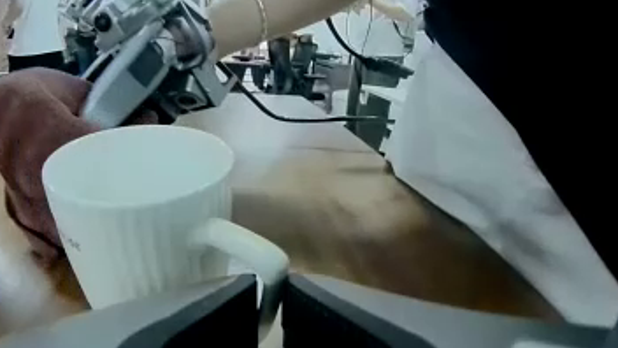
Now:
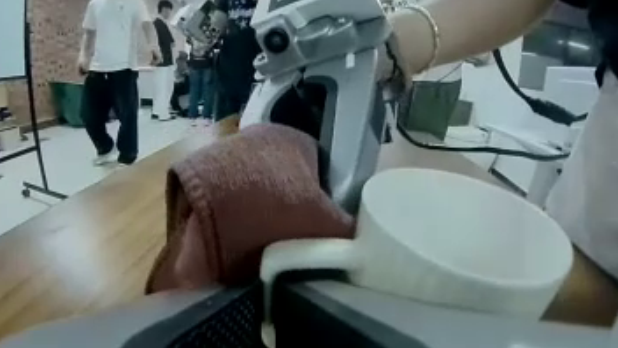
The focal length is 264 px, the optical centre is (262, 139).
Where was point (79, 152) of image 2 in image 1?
out of view
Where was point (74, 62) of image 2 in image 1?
out of view
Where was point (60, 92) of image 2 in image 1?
out of view
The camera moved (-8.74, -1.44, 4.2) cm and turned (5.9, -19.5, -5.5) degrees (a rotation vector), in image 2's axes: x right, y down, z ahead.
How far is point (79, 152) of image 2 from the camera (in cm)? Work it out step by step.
Match in image 1: out of view, so can't triangulate
Estimated depth ≈ 251.2 cm
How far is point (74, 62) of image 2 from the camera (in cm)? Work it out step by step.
Match in image 1: out of view, so can't triangulate
Estimated depth ≈ 360.9 cm
